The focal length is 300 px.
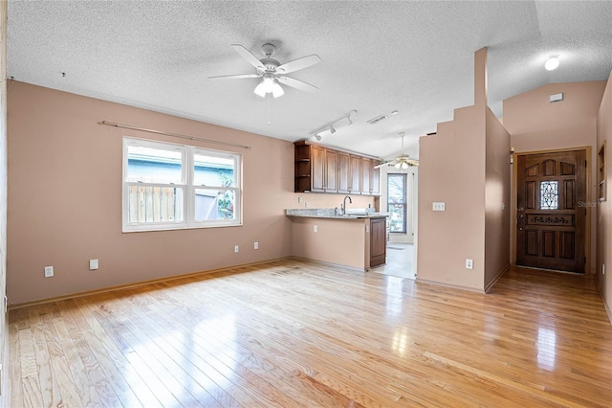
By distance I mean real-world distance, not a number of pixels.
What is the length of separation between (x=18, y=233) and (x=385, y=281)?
14.9ft

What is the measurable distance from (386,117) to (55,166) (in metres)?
5.12

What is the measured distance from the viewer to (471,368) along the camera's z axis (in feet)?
6.86

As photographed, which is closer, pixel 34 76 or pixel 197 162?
pixel 34 76

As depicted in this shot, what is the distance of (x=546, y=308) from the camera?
3256mm

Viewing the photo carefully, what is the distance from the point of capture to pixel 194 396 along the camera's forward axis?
180 centimetres

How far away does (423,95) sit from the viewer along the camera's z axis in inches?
190

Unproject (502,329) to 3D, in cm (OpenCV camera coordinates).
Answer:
(180, 115, 272)

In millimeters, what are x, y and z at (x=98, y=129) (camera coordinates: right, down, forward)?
(-2634, -943, 3785)

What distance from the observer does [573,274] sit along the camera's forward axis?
4812 millimetres

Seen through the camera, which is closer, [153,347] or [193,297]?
[153,347]

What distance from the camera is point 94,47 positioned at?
2.88 metres

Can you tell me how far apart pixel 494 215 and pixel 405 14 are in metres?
3.06

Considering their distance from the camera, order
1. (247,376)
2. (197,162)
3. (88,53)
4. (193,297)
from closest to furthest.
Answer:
(247,376) → (88,53) → (193,297) → (197,162)

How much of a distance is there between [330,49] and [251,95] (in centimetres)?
143

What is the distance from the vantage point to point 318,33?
9.89ft

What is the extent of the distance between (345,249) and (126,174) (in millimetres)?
3609

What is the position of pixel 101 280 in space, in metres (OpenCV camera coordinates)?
(-2.62, 0.97, 3.81)

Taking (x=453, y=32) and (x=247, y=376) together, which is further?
(x=453, y=32)

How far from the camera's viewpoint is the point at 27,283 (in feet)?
10.8

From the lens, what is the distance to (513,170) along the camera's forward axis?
541cm

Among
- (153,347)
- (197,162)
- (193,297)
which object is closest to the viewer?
(153,347)

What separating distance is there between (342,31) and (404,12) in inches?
23.8
